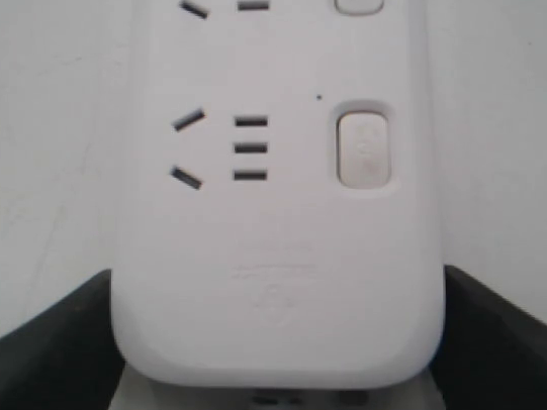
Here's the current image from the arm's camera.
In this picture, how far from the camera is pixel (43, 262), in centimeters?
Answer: The depth is 13.9 centimeters.
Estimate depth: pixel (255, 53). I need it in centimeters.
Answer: Looks like 11.6 centimeters.
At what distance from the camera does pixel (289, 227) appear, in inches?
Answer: Roughly 4.2 inches.
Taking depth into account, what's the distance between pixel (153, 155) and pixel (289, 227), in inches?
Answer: My estimate is 1.4 inches.
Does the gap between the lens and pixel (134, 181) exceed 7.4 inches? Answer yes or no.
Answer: no
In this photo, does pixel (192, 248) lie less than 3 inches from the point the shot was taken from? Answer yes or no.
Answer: no
